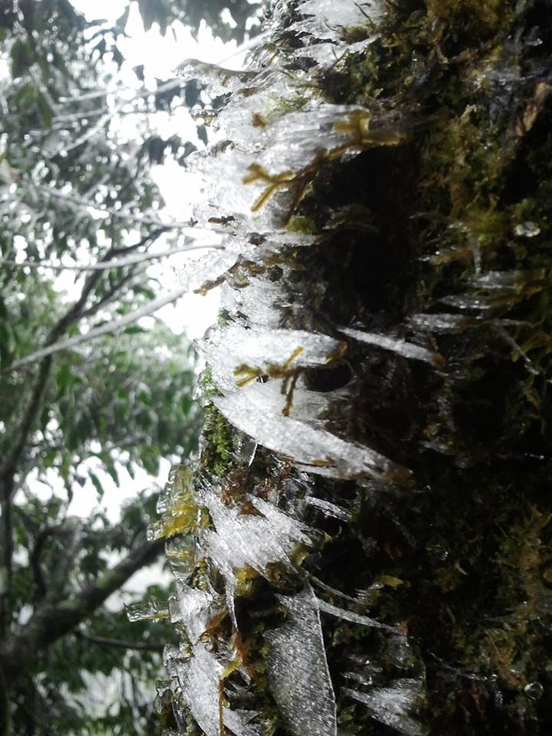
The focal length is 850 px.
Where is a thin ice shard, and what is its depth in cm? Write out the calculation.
Pixel: (302, 438)
Edge pixels: (215, 398), (406, 473)
Span in the image = sqrt((406 - 215)**2 + (473 - 398)**2) = 205 px
Physical span ~ 6.5 cm
Distance = focal length * physical span / span in the image = 850 * 6.5 / 205 = 27.0 cm
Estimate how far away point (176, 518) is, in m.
0.314
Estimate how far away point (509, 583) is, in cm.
27.1
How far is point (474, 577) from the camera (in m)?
0.274
